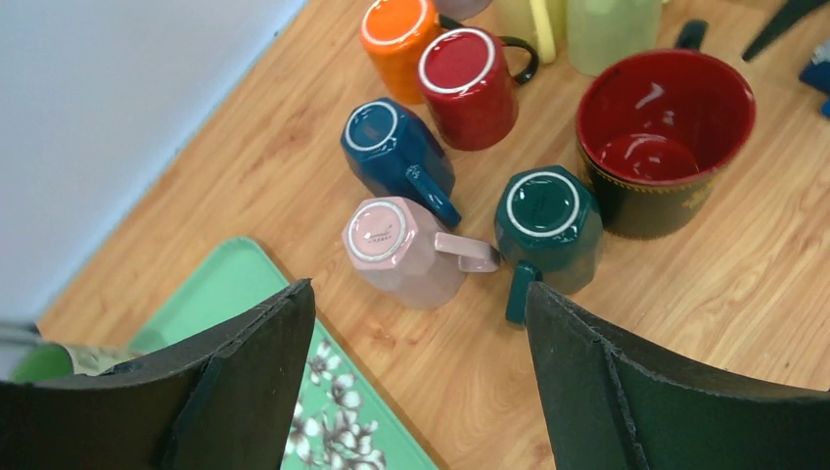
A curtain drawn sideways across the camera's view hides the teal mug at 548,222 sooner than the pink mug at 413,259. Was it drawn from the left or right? right
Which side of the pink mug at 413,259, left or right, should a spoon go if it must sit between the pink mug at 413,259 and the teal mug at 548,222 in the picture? right
